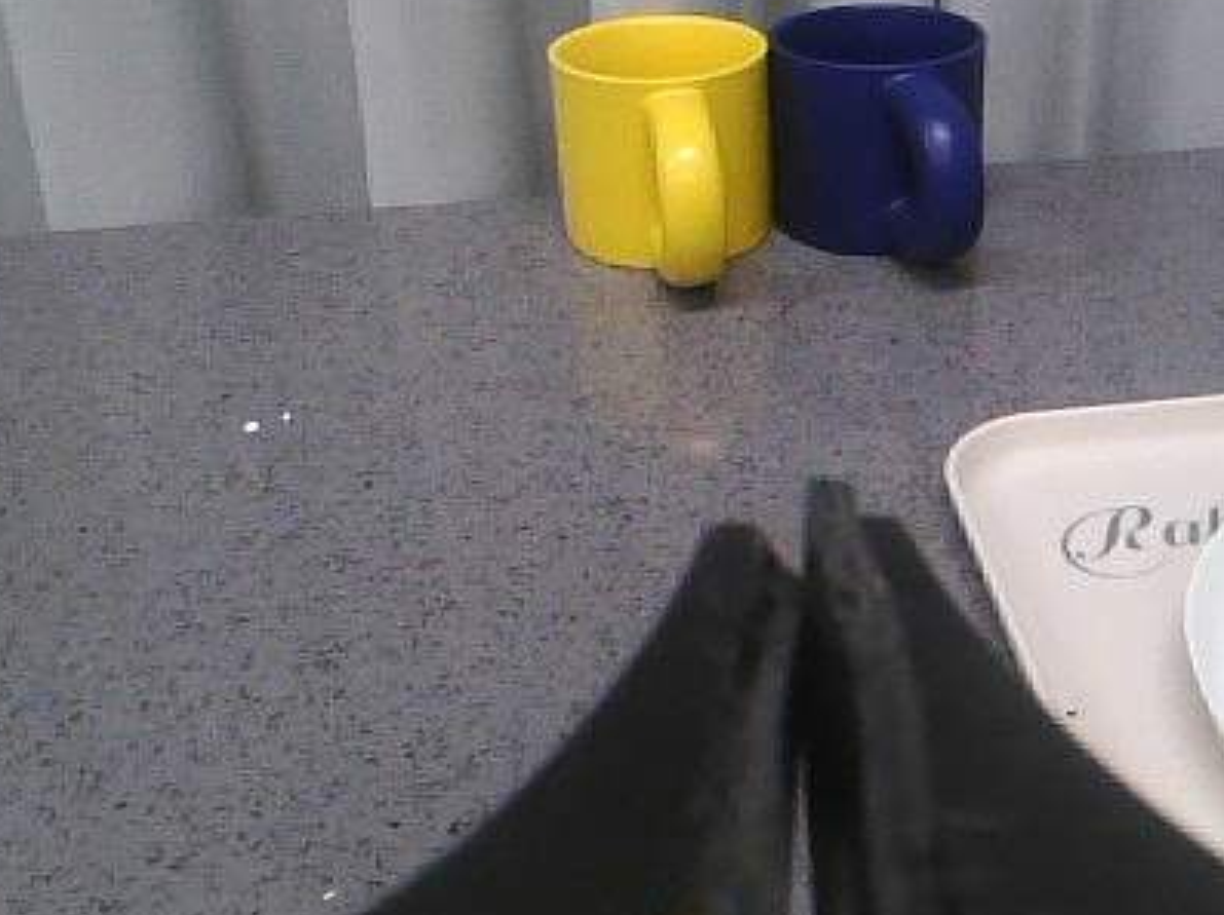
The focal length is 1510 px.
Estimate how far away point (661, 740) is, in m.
0.08
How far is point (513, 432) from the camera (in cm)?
49.6
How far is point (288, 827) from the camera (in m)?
0.34
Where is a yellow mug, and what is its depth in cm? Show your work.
Location: (658, 97)
Endpoints: (558, 152), (765, 147)
Size in pixels = √((765 - 558)² + (152 - 147)²) = 207 px
True size ≈ 8.3 cm
Depth = focal length · true size / size in pixels = 1510 · 8.3 / 207 = 60.5 cm
